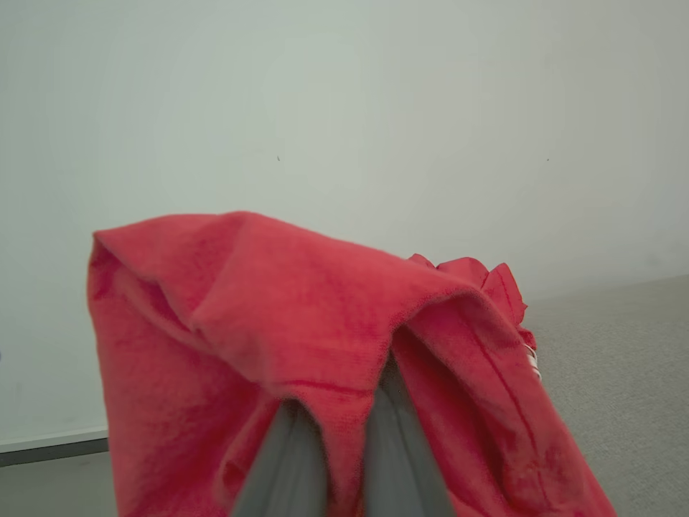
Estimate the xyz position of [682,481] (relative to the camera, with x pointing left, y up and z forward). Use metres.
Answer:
(-0.248, -0.163, 0.228)

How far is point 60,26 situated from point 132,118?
0.539ft

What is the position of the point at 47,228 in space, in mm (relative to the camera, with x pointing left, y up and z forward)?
(552, 56, 650)

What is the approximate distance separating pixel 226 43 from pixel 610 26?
0.712 metres

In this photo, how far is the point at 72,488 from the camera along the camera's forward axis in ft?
2.324

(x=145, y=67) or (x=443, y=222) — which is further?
(x=443, y=222)

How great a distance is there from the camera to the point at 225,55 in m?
0.616

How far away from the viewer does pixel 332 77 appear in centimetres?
64.5

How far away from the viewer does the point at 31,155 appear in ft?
2.021

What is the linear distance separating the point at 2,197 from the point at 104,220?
17.4 cm

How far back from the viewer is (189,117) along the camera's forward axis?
635mm

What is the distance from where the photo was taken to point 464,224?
74.9cm

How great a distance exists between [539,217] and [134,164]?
814mm

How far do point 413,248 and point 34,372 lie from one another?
0.841 meters

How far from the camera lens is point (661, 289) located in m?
0.504

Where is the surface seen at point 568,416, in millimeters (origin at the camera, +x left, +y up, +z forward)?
(-204, -143, 301)

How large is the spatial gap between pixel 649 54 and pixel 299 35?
0.688m

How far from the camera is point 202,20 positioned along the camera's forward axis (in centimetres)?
59.7

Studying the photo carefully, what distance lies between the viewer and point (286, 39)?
0.622m

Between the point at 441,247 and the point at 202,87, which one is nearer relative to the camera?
the point at 202,87
